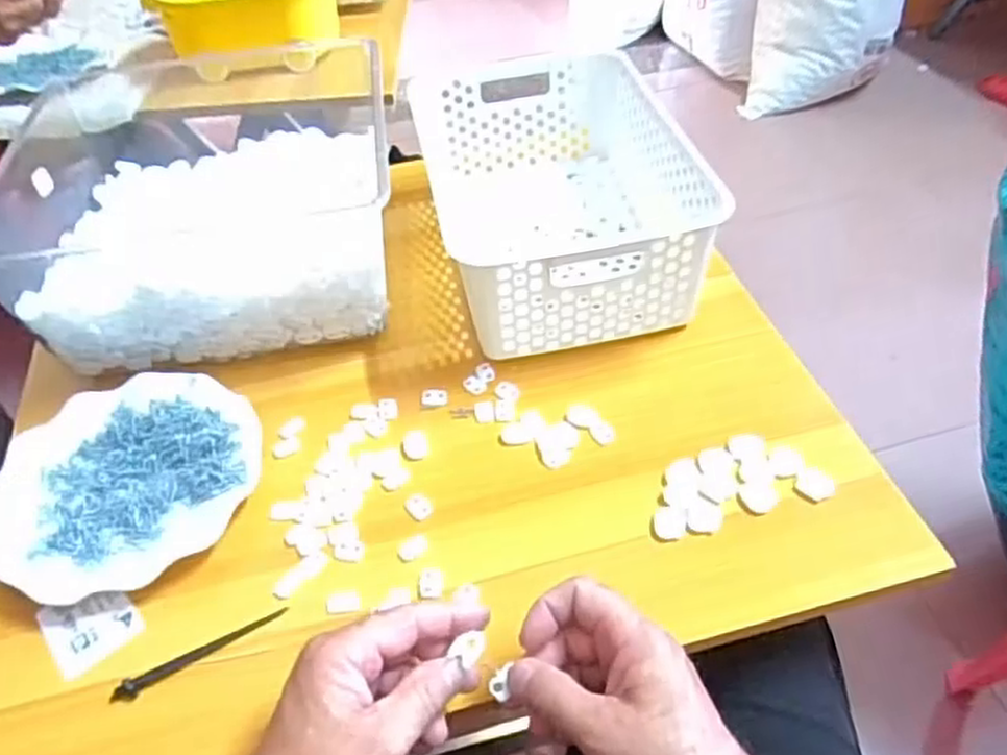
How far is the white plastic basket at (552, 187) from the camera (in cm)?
69.6
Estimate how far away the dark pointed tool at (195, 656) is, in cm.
47.1
